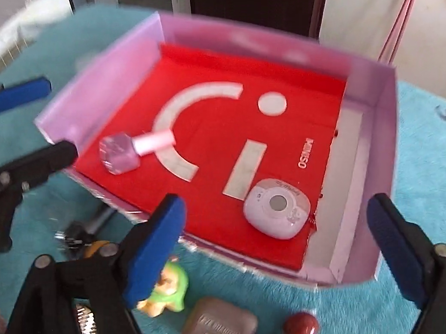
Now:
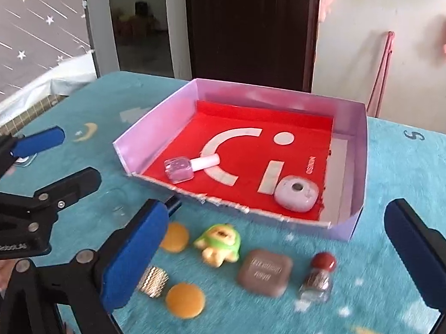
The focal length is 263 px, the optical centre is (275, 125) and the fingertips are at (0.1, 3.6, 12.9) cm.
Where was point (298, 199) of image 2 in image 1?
[278, 222]
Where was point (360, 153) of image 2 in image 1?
[379, 140]
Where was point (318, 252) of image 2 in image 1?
[296, 309]
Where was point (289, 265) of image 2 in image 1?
[251, 328]
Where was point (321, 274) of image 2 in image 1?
out of view
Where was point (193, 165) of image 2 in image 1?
[139, 147]
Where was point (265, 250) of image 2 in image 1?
[221, 299]
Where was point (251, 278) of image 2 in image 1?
out of view
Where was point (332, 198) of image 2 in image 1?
[329, 214]
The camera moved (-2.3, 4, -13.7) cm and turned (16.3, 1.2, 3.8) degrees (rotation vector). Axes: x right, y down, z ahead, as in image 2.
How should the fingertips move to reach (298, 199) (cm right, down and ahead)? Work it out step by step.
Same point in image 1: (278, 222)
Lens distortion: small
Without the rotation = (278, 222) rotated by (-16.3, -1.2, -3.8) degrees = (283, 319)
Parallax in y = 319 - 199 = 120 px
Pixels from centre = 319 - 125 = 194 px
Depth = (focal length · move down - pixels from centre · move ahead) / parallax = (263 · 4 - 194 · (-13.7)) / 120 = (1052 - (-2657.8)) / 120 = 3709.8 / 120 = 30.9 cm
Right of the camera ≈ 2.8 cm
Down from the camera ≈ 8.9 cm
From the fingertips = (right, down, depth) - fingertips = (2.8, 8.9, 30.9) - (0.1, 3.6, 12.9) = (2.7, 5.3, 18.0) cm
Between the fingers? no
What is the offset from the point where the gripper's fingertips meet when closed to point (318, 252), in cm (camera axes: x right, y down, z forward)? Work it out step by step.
Same point in image 1: (296, 309)
Lens distortion: too large to triangulate
Depth by eye ≈ 24.5 cm
Right of the camera ≈ 4.5 cm
Down from the camera ≈ 13.0 cm
From the fingertips = (right, down, depth) - fingertips = (4.5, 13.0, 24.5) - (0.1, 3.6, 12.9) = (4.4, 9.4, 11.6) cm
Between the fingers? no
